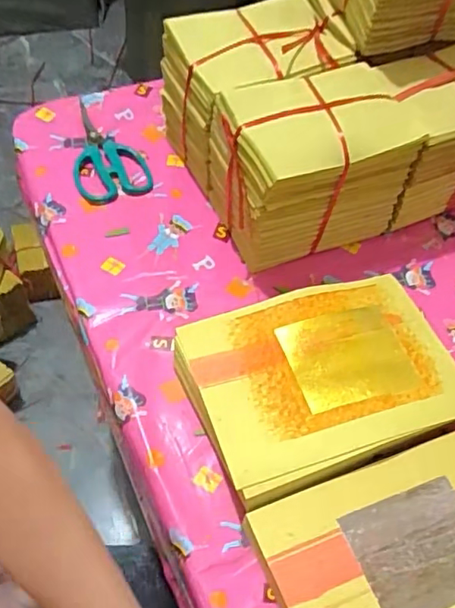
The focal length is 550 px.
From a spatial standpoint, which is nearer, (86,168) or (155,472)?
(155,472)

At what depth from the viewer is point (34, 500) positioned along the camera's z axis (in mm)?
306

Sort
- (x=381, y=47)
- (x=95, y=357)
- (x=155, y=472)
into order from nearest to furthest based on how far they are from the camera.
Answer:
(x=155, y=472) → (x=95, y=357) → (x=381, y=47)

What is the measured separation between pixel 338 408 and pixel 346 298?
0.116 metres

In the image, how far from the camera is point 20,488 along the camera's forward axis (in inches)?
12.04

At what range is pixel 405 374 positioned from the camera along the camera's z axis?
18.84 inches

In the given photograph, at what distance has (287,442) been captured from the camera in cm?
43.1

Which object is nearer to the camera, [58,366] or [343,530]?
[343,530]

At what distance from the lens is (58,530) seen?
304mm

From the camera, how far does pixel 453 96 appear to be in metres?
0.566

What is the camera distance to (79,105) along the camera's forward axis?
27.86 inches

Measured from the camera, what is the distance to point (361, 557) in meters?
0.398

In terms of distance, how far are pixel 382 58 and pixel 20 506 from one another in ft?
1.764

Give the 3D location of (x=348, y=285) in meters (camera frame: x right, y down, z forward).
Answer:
(0.114, -0.014, 0.535)

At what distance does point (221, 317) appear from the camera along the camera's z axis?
507mm

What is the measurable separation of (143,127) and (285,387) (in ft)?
1.327

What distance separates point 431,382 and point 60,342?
41.70 inches

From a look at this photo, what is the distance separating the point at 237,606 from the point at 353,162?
0.389m

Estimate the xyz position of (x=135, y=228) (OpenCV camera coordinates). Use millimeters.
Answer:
(-98, -75, 610)

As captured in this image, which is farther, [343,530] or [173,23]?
[173,23]

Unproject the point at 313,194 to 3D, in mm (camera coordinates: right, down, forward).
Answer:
(78, -95, 526)

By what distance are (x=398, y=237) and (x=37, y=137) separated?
43.2 centimetres

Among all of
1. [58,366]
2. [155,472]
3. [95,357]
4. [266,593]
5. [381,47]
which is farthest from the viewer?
[58,366]
